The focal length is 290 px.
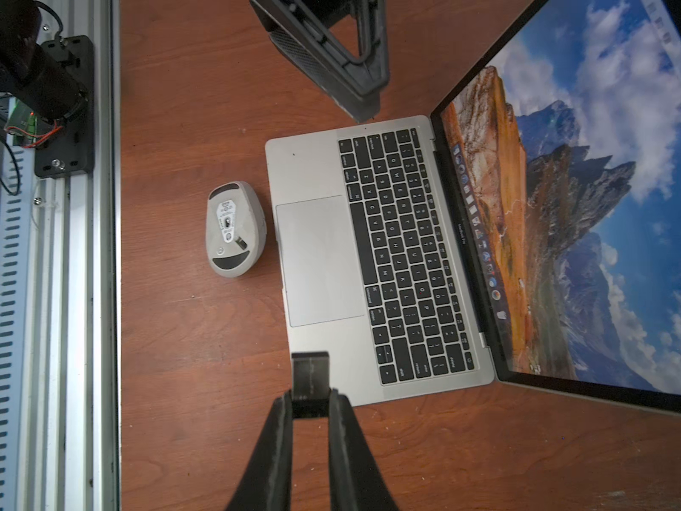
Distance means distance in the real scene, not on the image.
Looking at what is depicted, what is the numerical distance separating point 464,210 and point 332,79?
0.233 m

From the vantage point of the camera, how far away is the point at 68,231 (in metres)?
0.322

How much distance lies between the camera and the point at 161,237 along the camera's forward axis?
1.080 ft

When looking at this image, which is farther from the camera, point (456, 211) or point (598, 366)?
point (456, 211)

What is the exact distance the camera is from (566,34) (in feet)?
0.754

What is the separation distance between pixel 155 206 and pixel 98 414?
0.228m

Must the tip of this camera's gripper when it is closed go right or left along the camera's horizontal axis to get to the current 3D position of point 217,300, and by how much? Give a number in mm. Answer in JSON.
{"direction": "left", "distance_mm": 136}

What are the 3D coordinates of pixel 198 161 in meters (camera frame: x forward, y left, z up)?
(0.347, 0.183, 0.112)

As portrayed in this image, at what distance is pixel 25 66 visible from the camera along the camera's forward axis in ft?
0.849

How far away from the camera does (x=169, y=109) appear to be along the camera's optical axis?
1.169 feet

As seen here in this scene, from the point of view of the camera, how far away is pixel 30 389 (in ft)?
0.944

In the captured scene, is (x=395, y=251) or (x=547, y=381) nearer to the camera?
(x=547, y=381)

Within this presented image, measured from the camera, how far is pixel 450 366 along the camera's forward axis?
0.326 metres

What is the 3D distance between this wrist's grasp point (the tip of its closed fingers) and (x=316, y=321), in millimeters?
230

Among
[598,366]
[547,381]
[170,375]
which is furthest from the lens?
[170,375]

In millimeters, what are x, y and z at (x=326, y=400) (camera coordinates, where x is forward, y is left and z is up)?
(88, 5, -41)

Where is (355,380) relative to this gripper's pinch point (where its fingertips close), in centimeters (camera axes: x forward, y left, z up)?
(22.1, -2.4, -7.8)

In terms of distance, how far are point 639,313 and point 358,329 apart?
21.5cm

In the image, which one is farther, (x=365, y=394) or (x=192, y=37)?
(x=192, y=37)

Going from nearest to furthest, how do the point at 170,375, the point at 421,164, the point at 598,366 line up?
1. the point at 598,366
2. the point at 170,375
3. the point at 421,164

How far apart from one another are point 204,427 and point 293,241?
0.215 meters

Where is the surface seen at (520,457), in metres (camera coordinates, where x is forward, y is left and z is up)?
(0.322, -0.185, -0.196)

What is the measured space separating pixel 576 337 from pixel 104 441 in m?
0.462

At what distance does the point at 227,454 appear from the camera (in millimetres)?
300

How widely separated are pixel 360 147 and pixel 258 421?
322 millimetres

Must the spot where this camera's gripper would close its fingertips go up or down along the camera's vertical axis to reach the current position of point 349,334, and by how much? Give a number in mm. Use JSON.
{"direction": "down", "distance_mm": 33}

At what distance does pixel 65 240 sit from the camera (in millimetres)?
320
